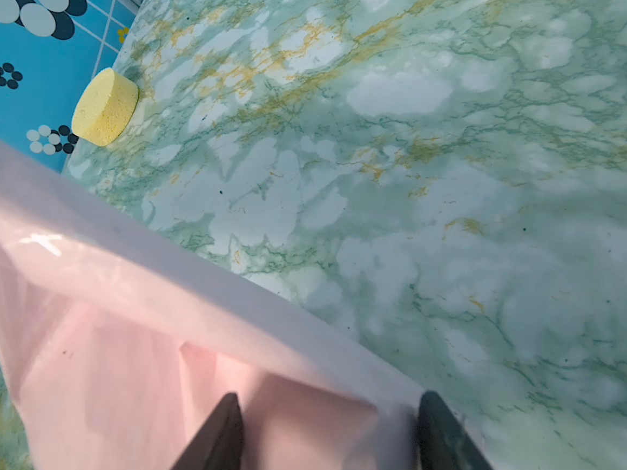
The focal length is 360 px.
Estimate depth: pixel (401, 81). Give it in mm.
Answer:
That's 260 mm.
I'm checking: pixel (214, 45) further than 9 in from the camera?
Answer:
yep
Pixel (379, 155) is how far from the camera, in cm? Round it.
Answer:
The camera is 25 cm from pixel (379, 155).
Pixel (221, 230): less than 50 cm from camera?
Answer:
yep
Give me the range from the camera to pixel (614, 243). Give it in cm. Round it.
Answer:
Roughly 16 cm from the viewpoint.
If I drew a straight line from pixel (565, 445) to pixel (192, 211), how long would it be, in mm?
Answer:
Somewhere around 320 mm.
